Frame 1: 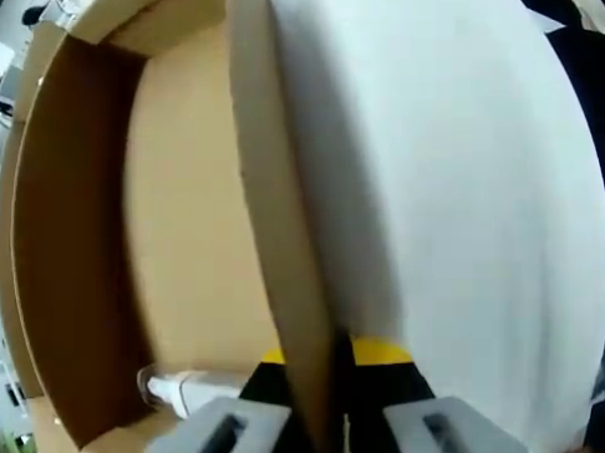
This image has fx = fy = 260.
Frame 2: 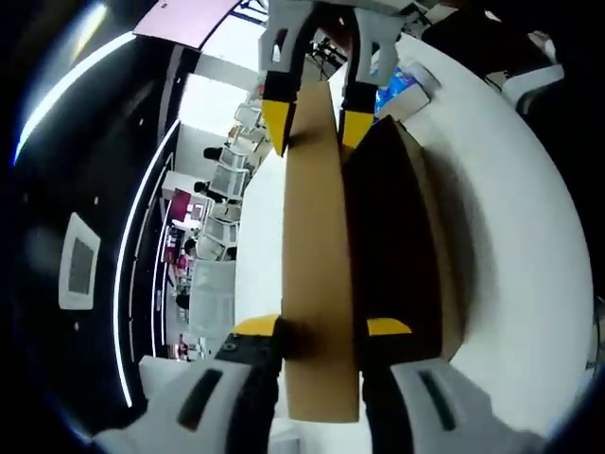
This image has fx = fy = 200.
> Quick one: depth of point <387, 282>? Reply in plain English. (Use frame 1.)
12.1 centimeters or so.
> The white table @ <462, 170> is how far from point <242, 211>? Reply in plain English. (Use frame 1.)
11.7 centimeters or so.
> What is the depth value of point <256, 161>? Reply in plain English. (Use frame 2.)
Point <256, 161> sits about 394.8 centimeters away.
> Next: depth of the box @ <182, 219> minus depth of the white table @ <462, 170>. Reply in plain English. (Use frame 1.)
My estimate is 3.2 centimeters.
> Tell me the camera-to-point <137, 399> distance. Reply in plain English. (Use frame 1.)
The camera is 13.2 centimeters from point <137, 399>.
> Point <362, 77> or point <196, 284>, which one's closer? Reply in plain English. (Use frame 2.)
The nearer one is point <362, 77>.
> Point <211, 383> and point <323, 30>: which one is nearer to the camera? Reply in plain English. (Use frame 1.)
Point <211, 383> is closer to the camera.
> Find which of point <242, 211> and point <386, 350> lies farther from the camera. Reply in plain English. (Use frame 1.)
point <242, 211>
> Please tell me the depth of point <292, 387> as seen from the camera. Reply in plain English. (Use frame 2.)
Around 8.7 centimeters.
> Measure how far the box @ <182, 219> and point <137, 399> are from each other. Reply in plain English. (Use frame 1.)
About 14.0 centimeters apart.
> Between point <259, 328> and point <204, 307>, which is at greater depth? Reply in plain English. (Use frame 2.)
Point <204, 307>, by depth.
